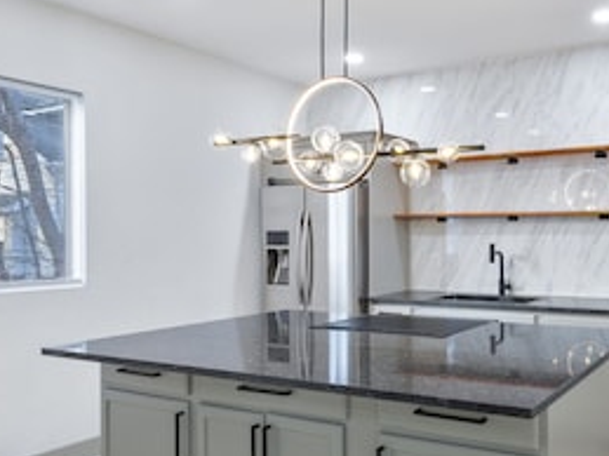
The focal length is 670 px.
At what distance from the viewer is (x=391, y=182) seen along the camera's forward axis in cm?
532

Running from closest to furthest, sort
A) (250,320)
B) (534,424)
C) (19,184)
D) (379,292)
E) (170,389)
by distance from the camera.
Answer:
(534,424) < (170,389) < (250,320) < (19,184) < (379,292)

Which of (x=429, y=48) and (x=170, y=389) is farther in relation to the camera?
(x=429, y=48)

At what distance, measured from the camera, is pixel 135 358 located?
102 inches

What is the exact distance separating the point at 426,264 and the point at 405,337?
255 centimetres

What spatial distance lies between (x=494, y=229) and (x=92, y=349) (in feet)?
10.6

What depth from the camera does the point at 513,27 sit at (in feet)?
13.6

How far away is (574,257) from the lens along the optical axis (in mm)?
4583

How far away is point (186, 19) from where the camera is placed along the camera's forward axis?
4.37 metres

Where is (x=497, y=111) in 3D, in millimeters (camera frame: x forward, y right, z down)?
(4945, 1486, -886)

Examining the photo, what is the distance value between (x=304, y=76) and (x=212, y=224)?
61.3 inches

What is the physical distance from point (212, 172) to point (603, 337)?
10.5ft

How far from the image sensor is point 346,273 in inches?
190

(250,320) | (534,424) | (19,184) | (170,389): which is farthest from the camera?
(19,184)

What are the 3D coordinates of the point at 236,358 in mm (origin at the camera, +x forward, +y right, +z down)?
(2511, -233, 480)

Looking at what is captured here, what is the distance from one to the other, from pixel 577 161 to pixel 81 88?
332 centimetres

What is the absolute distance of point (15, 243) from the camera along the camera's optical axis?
413cm

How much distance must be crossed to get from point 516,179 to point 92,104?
9.69 feet

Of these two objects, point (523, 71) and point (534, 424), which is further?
point (523, 71)

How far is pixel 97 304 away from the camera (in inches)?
171

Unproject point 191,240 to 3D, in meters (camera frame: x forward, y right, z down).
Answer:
(4.94, -0.77, 0.10)

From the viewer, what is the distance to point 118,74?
178 inches

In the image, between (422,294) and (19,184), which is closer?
(19,184)
